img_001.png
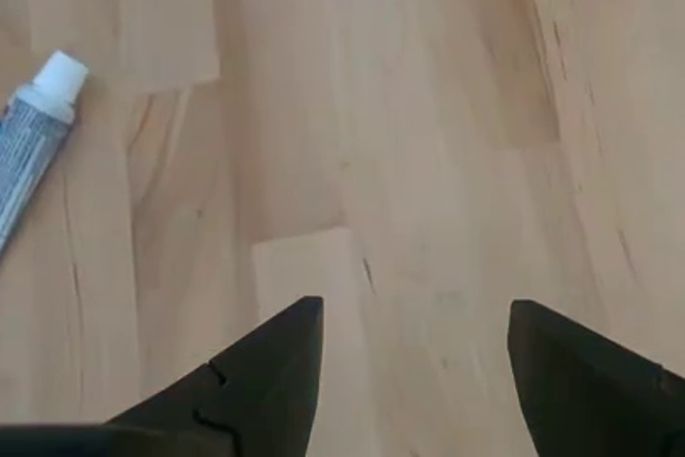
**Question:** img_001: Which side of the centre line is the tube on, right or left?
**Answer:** left

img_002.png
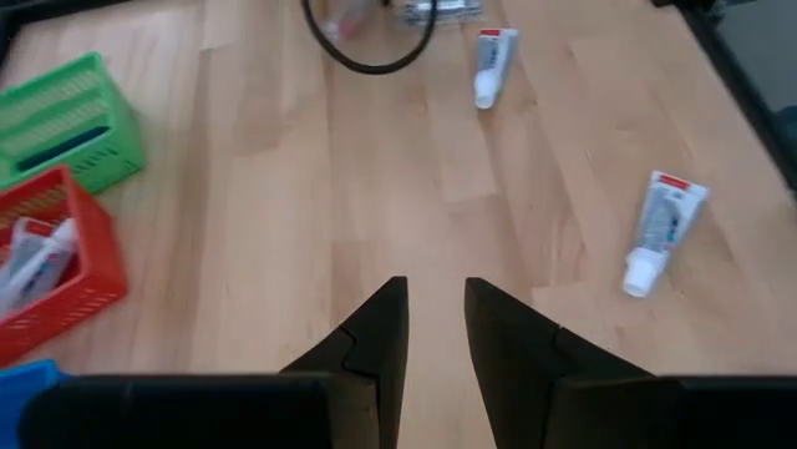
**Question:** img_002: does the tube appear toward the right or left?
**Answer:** right

